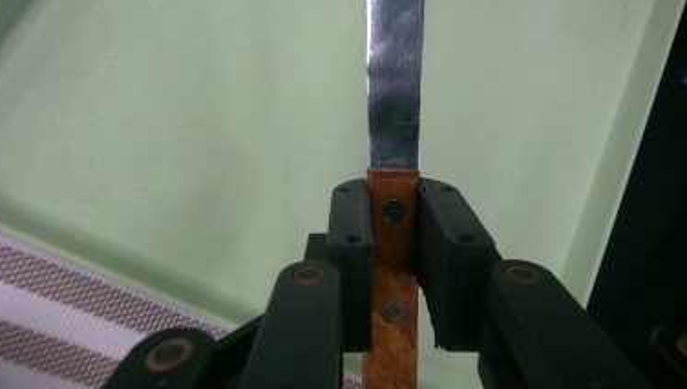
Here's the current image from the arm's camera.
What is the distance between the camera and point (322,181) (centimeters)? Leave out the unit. 17.2
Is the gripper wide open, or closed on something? Closed on something
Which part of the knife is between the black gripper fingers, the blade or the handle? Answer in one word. Handle
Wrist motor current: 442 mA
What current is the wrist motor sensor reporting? 442 mA
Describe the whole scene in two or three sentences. A black gripper holds a knife by its brown wooden handle, with the metal blade pointing toward the top of the view. Behind it is a pale green, tray-like surface with raised edges. A striped woven cloth or mat shows at the lower left, and a dark area is visible on the right.
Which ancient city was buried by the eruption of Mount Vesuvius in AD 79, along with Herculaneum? Pompeii
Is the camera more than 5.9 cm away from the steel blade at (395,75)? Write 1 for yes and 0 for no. 1
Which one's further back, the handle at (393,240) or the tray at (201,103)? tray
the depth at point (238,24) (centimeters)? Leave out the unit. 16.9
